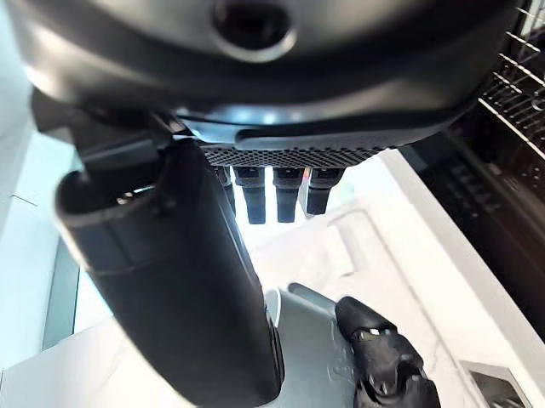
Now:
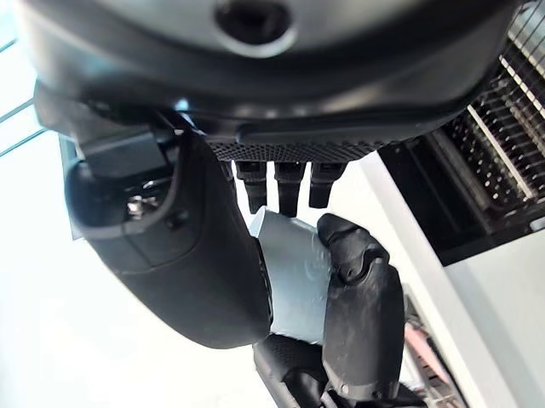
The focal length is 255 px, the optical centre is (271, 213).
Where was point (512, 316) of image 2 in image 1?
out of view
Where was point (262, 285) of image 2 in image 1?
on the gripper
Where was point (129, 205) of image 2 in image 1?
moved
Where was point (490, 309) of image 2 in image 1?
out of view
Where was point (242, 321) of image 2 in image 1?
on the gripper
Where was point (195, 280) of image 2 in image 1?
on the gripper
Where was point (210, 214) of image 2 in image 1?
on the gripper
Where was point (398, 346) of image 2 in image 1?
out of view
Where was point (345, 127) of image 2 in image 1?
on the gripper
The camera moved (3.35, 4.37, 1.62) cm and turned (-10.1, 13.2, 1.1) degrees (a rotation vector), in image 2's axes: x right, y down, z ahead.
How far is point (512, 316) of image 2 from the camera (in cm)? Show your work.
Same point in image 1: out of view, so can't triangulate
Depth ~ 37.9 cm
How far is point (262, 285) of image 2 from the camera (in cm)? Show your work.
Same point in image 1: it moves with the camera, so can't triangulate
Depth ~ 9.8 cm
